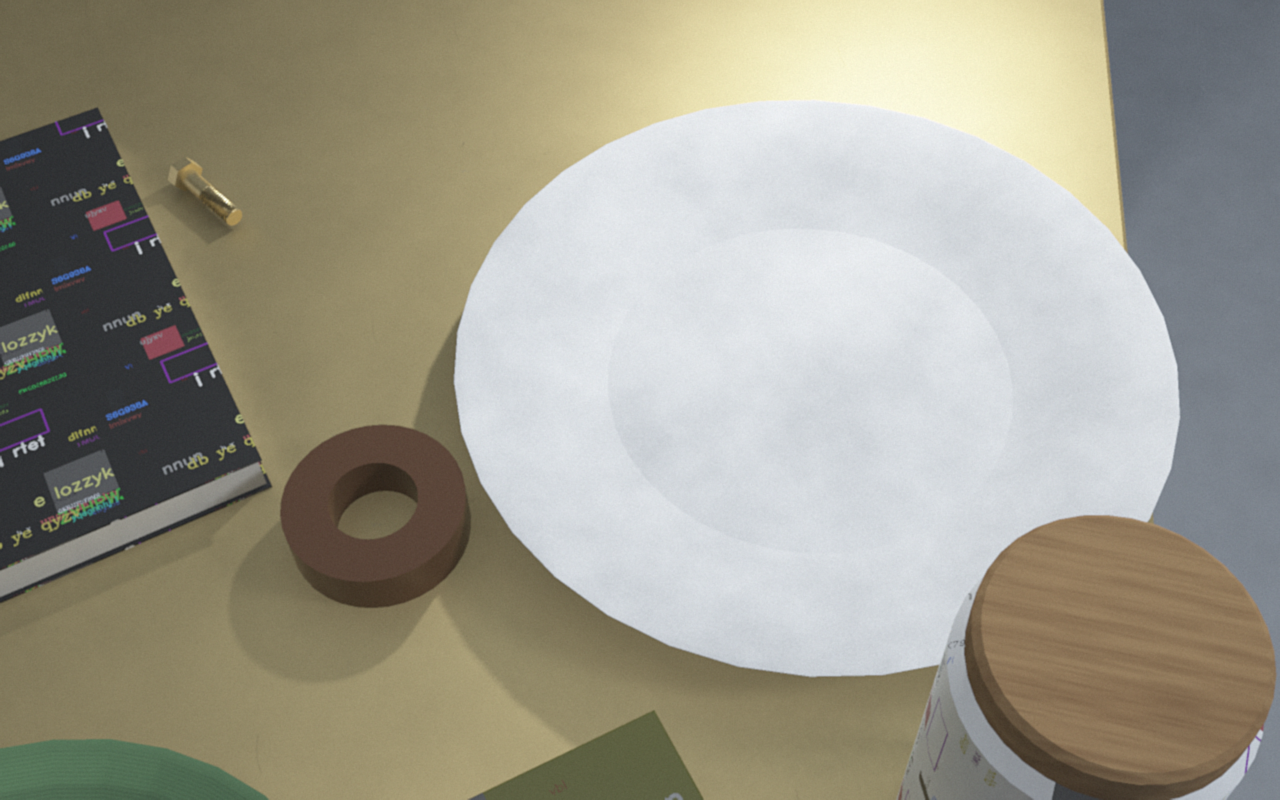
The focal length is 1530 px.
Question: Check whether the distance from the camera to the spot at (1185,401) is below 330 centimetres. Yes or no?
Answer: Yes.

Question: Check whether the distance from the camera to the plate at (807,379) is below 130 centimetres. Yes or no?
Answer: Yes.

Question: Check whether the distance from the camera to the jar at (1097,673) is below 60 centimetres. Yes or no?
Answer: Yes.

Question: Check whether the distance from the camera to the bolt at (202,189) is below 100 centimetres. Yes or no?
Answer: Yes.

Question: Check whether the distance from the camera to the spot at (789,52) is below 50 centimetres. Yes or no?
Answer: No.

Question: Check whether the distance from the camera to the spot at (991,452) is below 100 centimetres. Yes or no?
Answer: Yes.

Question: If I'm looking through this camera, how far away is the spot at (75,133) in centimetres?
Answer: 65.3 centimetres.

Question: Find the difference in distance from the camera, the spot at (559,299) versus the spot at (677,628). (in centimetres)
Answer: 9.6 centimetres.

